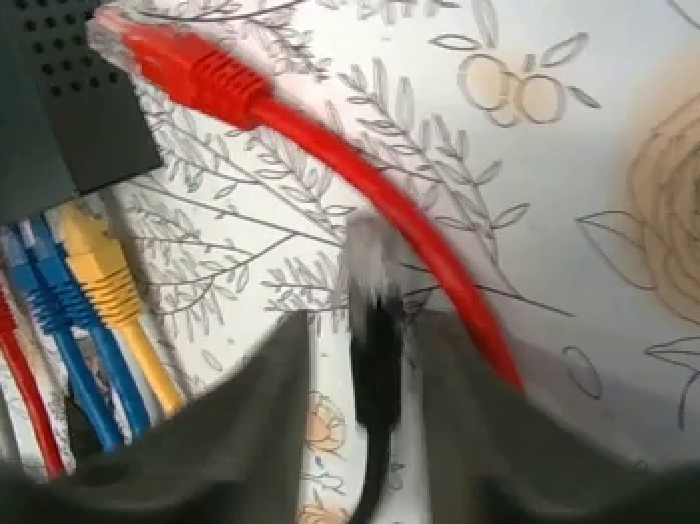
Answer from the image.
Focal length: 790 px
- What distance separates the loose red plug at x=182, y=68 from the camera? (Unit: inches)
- Roughly 6.2 in from the viewpoint.
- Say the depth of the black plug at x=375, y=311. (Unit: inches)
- I'd say 6.1 in.
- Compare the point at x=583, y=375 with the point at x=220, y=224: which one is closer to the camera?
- I'd say the point at x=583, y=375.
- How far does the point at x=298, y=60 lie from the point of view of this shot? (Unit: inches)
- 6.1 in, roughly.
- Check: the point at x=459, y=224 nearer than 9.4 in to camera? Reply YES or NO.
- YES
